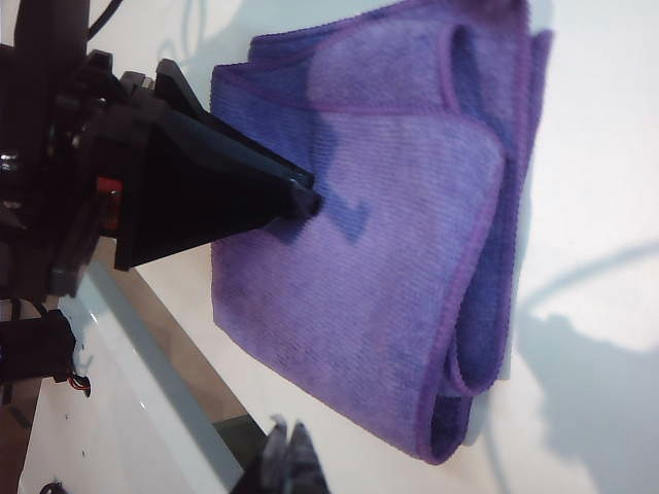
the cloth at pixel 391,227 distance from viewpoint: 0.18 m
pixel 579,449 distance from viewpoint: 0.16 m
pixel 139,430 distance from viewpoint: 0.38 m
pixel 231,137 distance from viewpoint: 0.20 m
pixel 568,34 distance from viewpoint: 0.15 m
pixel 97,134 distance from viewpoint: 0.14 m
